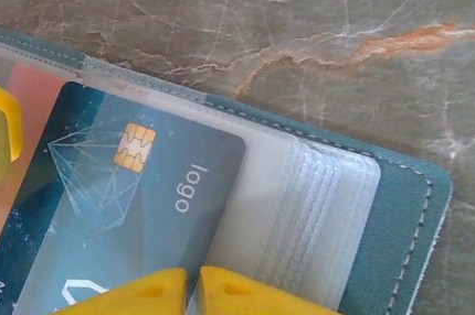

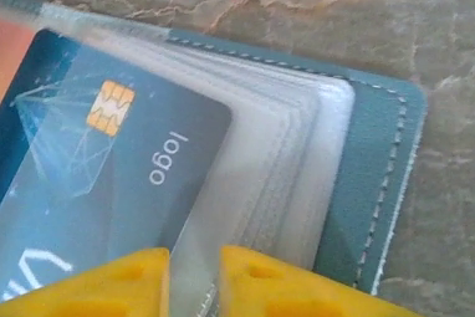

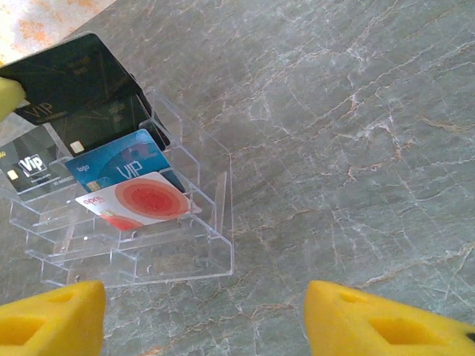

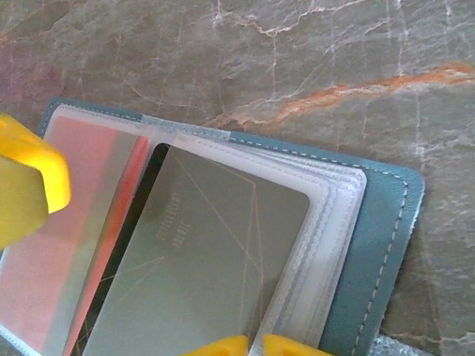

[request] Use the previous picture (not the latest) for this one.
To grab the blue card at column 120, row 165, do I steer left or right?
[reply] Left
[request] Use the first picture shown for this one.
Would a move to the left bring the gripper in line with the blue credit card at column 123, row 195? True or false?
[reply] True
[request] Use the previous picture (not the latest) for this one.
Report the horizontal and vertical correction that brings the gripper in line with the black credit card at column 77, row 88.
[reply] 3.0 inches to the left, 1.1 inches up
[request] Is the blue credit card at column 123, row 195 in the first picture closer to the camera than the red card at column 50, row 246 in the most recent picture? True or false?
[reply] True
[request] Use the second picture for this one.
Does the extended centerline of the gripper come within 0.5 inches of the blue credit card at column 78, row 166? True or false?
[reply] False
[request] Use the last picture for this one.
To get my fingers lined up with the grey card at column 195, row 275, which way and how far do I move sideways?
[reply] 0.7 inches to the left
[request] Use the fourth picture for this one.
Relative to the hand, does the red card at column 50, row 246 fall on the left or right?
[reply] Left
